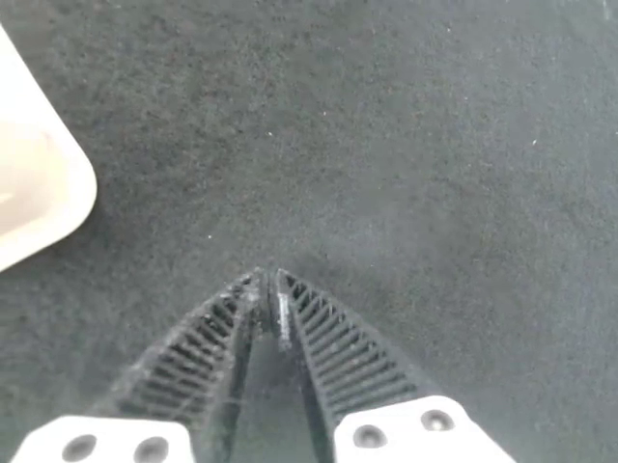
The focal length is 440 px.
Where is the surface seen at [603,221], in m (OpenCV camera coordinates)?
(0.130, -0.001, 0.190)

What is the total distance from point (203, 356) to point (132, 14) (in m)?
0.12

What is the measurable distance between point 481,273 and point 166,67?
140mm

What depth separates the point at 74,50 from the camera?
0.15 meters

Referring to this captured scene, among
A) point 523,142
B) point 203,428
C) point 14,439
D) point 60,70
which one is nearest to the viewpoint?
point 203,428

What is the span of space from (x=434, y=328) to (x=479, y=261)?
0.108 ft

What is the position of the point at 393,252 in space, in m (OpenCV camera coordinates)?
(0.034, 0.010, 0.164)

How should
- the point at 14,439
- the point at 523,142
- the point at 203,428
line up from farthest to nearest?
the point at 523,142 → the point at 14,439 → the point at 203,428

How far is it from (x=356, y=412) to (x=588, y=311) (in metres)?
0.14

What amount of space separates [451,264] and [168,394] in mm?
118

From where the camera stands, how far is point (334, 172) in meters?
0.16

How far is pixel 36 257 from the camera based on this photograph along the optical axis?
0.14 metres

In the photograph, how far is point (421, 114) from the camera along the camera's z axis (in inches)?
6.98

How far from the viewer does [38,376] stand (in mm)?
130

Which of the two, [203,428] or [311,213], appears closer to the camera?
[203,428]

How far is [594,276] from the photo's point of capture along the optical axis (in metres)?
0.18

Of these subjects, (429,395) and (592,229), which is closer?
(429,395)

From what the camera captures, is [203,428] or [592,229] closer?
[203,428]

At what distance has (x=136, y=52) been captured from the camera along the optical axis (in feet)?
0.50

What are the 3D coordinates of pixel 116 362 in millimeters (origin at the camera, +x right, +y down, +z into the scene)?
(-58, 42, 135)

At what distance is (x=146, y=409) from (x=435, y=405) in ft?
0.18

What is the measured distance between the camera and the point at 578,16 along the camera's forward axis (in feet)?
0.68

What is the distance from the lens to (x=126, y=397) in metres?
0.09
